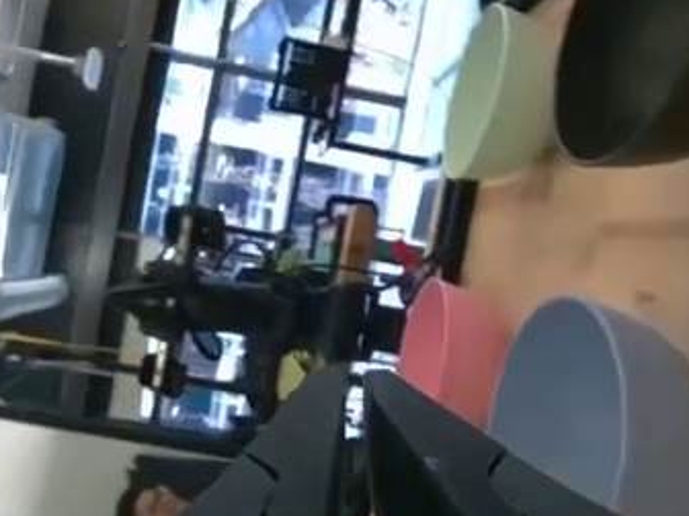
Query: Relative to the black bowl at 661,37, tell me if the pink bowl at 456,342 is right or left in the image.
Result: Left.
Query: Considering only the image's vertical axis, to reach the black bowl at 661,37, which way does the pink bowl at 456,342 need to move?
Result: Up.
